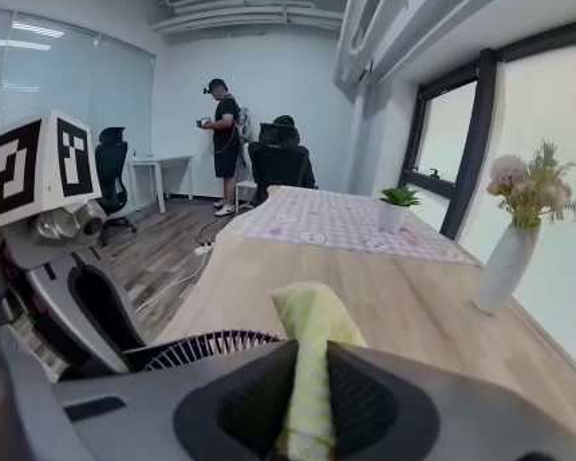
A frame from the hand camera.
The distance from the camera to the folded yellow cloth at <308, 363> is four inches.
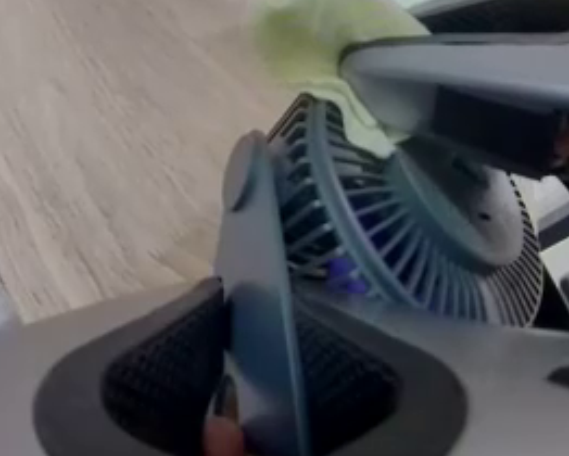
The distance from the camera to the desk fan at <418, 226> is five inches.
